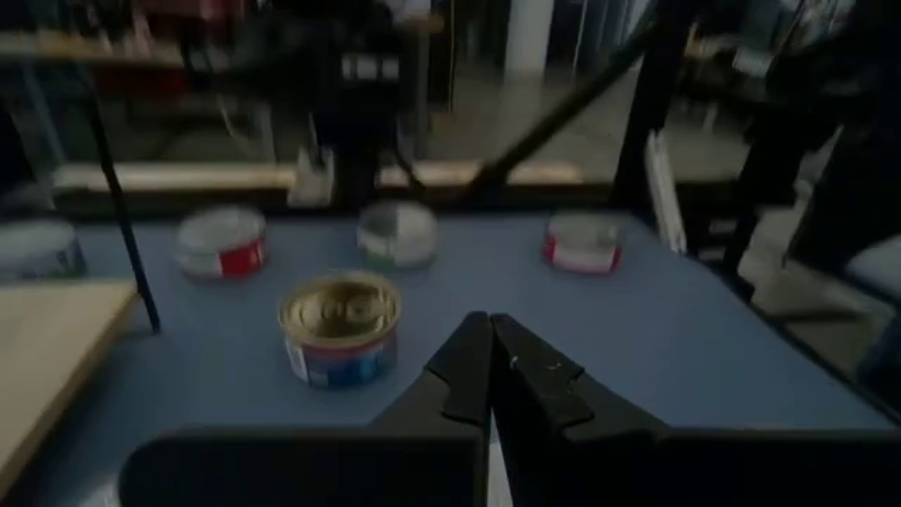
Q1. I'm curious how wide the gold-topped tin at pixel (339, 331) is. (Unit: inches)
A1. 3.0

